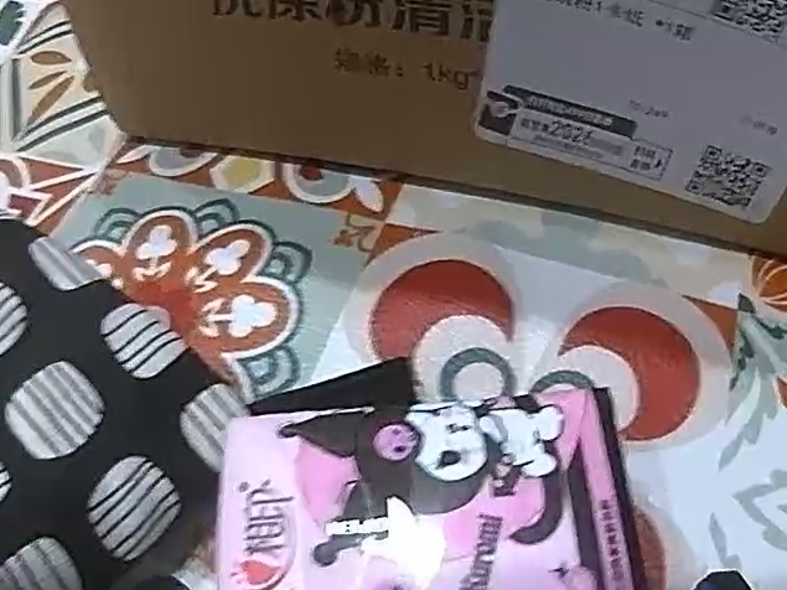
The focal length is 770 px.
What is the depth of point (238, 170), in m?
0.203
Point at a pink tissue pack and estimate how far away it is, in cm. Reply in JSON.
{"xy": [398, 553], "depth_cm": 11.8}
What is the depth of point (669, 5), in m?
0.130
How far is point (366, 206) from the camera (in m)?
0.194
